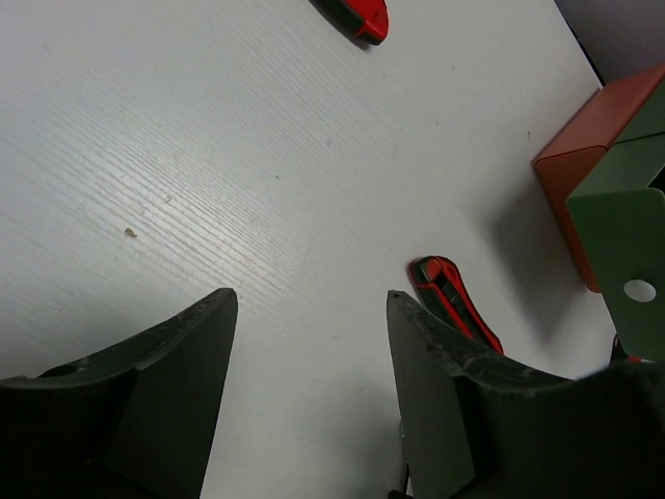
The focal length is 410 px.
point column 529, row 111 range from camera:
17.3 in
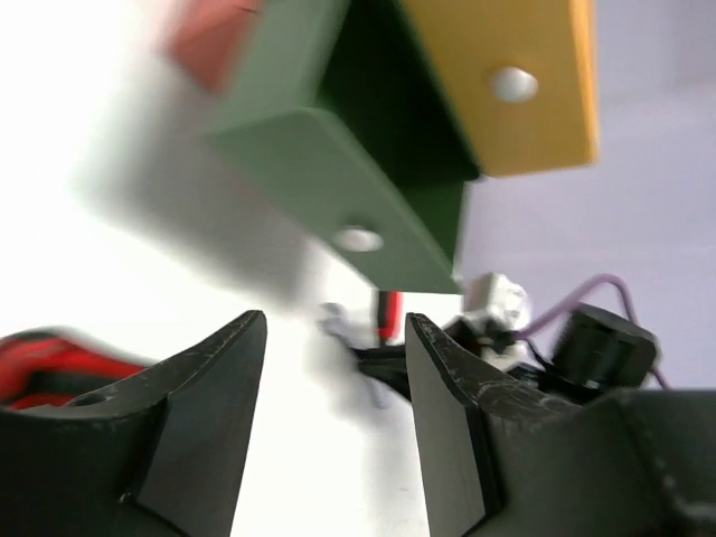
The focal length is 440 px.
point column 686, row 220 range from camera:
25.2 in
